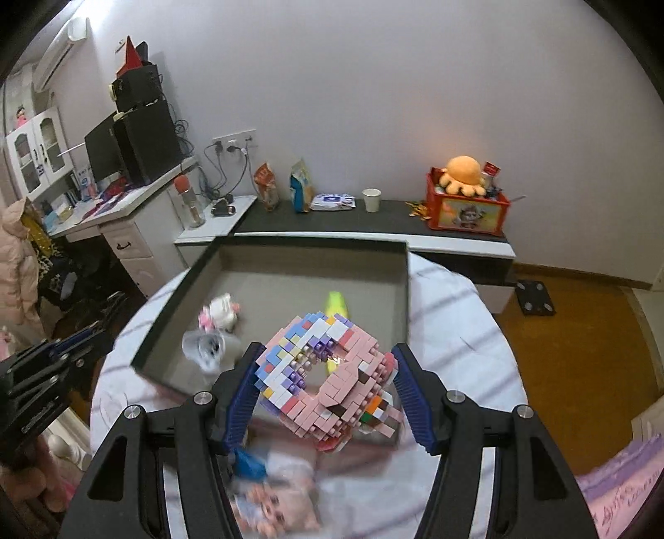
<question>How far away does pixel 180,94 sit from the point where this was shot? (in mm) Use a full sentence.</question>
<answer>The camera is separated from pixel 180,94 by 846 millimetres.</answer>
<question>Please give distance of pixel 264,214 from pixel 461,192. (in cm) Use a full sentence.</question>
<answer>Taking depth into account, pixel 264,214 and pixel 461,192 are 84.9 centimetres apart.</answer>
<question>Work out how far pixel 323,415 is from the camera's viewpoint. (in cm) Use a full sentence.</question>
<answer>In this image, the depth of pixel 323,415 is roughly 8.3 centimetres.</answer>
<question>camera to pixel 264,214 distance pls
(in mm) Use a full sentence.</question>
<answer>Along the camera's viewing axis, pixel 264,214 is 1130 millimetres out.</answer>
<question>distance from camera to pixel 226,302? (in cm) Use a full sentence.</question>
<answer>Pixel 226,302 appears at a camera distance of 29.5 centimetres.</answer>
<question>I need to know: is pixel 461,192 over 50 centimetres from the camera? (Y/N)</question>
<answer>Y</answer>
